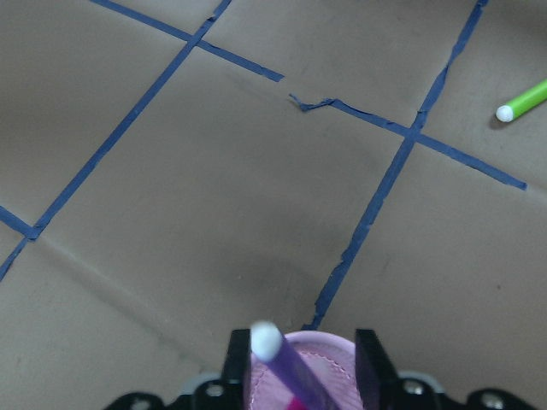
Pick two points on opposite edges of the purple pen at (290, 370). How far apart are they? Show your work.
Actual size ≈ 1.4 cm
Edges: (280, 379), (303, 361)
Size in the image = sqrt((303 - 280)^2 + (379 - 361)^2) = 29 px
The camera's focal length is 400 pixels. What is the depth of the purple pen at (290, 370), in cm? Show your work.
Depth = focal length * actual size / size in the image = 400 * 1.4 / 29 = 19.3 cm
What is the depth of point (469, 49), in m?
0.388
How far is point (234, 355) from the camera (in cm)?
13.3
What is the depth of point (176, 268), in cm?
31.9
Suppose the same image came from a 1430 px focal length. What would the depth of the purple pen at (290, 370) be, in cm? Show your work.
Depth = focal length * actual size / size in the image = 1430 * 1.4 / 29 = 69.0 cm
